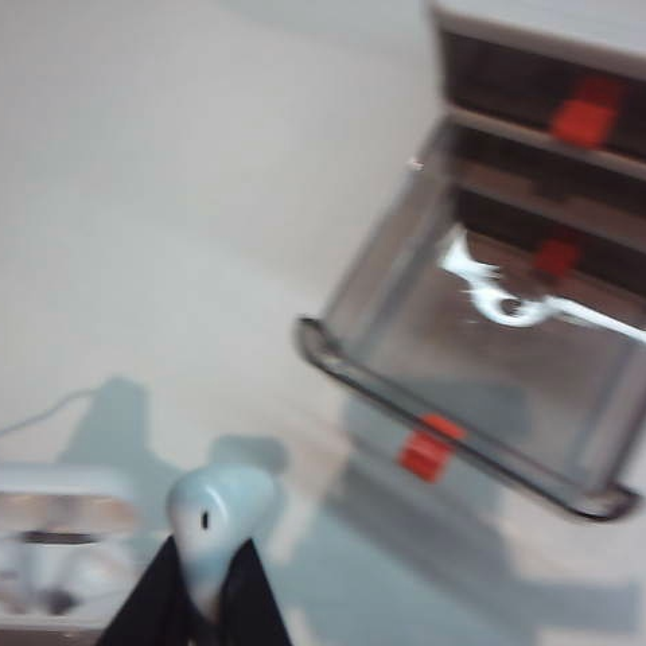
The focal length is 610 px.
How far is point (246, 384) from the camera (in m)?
0.354
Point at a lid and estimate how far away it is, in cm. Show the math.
Position in the image: (12, 498)
Endpoints: (46, 464), (47, 533)
Span in pixels = √((47 − 46)² + (533 − 464)²) = 69 px
Physical span ≈ 1.6 cm
Depth = focal length × physical span / span in pixels = 610 × 1.6 / 69 = 14.1 cm
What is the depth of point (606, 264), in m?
0.294
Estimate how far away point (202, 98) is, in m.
0.453
